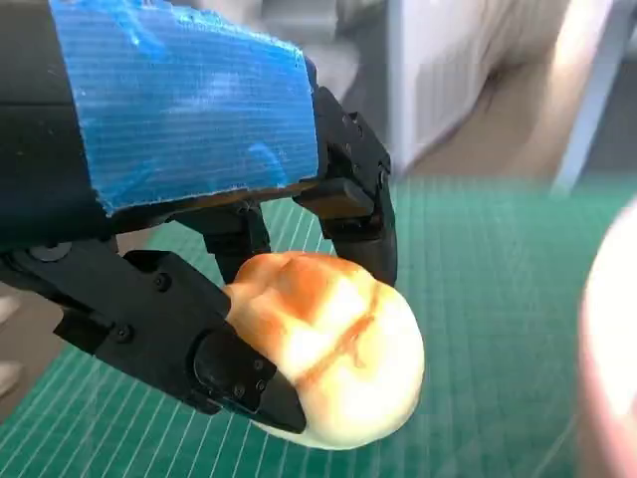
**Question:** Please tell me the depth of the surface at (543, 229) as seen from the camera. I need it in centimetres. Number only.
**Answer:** 25.0

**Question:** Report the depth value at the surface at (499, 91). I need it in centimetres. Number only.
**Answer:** 205.2

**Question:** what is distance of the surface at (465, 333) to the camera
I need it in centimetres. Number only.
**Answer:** 19.9

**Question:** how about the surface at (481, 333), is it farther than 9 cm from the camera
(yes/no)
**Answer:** Yes.

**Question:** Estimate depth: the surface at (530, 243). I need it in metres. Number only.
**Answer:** 0.242

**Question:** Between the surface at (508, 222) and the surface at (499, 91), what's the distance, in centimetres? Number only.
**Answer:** 212.7

